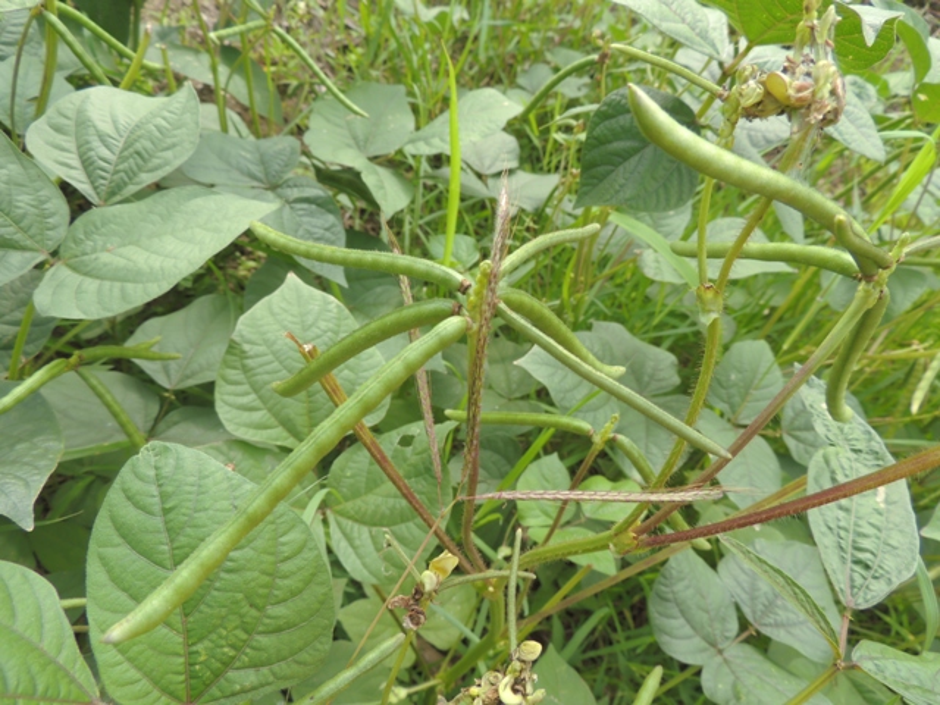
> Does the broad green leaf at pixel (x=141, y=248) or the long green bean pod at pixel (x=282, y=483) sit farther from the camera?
The broad green leaf.
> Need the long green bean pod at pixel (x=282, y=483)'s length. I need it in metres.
0.102 m.
